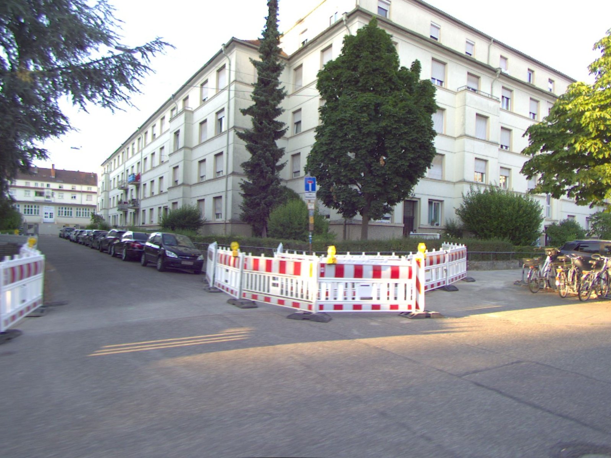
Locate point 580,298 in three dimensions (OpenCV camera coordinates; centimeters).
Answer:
(703, 172, 1005)

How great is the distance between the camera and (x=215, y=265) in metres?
9.88

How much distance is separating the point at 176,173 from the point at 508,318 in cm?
2927

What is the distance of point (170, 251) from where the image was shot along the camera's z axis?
45.8 ft

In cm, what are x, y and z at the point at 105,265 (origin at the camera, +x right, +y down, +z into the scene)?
(-801, 138, 1462)

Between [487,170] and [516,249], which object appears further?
[487,170]

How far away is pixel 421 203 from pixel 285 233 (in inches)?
519

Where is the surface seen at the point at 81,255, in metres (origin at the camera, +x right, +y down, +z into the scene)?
(-11.72, 1.34, 19.00)

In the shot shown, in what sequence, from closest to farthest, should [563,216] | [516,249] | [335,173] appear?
[335,173]
[516,249]
[563,216]

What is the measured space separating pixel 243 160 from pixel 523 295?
15.2 meters

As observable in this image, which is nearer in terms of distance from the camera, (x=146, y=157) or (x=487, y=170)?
(x=487, y=170)

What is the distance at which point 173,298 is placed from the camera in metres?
8.32

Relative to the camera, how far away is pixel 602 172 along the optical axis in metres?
11.1

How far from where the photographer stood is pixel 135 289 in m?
9.56

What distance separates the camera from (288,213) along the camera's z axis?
600 inches

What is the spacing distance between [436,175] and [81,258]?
22.0 metres

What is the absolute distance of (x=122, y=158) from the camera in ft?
177

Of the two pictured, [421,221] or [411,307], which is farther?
[421,221]

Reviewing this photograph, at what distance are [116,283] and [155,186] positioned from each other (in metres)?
31.6

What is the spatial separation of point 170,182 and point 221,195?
31.8 feet

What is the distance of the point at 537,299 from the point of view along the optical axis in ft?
32.0

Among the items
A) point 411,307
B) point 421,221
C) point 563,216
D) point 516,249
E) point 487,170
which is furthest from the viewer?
point 563,216

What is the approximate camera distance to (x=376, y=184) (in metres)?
15.8
